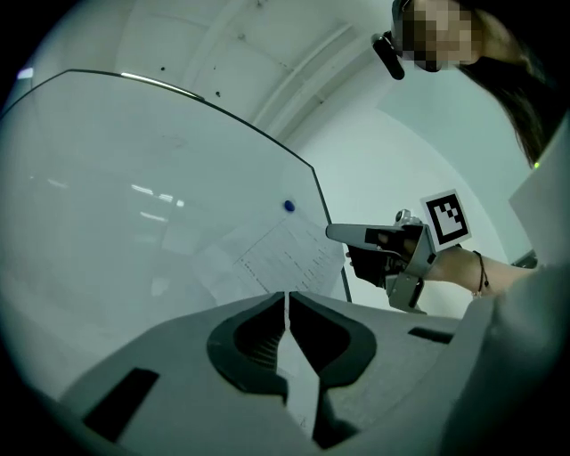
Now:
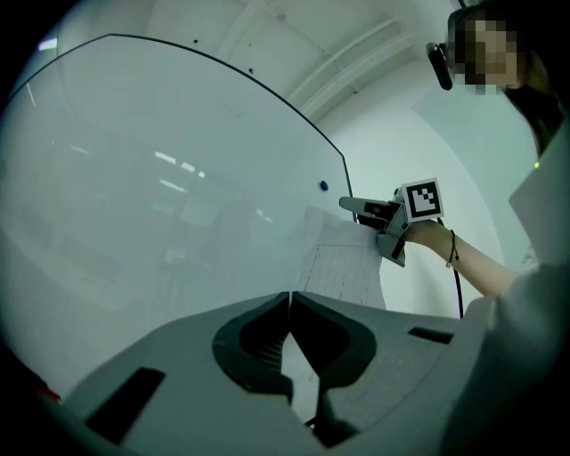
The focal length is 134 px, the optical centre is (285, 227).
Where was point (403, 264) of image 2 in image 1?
moved
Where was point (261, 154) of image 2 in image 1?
[204, 187]
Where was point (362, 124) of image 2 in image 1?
[329, 133]
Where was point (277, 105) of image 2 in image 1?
[230, 127]
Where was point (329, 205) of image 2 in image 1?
[298, 228]
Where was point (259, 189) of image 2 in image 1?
[201, 232]
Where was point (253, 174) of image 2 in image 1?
[193, 214]
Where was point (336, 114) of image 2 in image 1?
[304, 128]
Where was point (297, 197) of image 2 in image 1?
[254, 229]
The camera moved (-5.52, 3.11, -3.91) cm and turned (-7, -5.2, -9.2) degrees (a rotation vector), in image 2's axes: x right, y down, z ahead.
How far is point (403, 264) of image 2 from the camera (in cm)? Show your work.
Same point in image 1: it moved, so can't triangulate
Estimated depth ≈ 21.0 cm
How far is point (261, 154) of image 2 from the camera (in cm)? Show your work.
Same point in image 1: (204, 187)
Lens distortion: too large to triangulate
Estimated depth ≈ 23.8 cm
